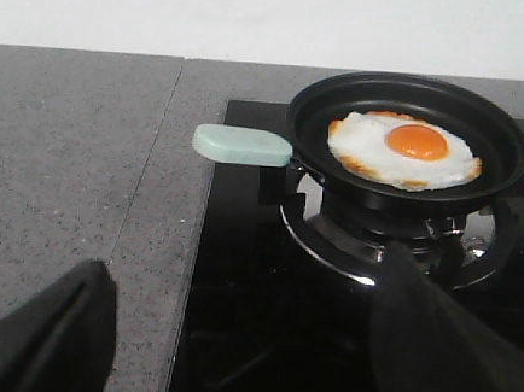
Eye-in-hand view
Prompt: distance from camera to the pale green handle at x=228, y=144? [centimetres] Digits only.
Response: 33.4

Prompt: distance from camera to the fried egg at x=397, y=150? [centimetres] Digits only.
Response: 41.1

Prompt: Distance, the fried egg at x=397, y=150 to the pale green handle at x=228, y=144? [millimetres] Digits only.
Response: 137

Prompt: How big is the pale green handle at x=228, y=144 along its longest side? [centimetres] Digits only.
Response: 6.0

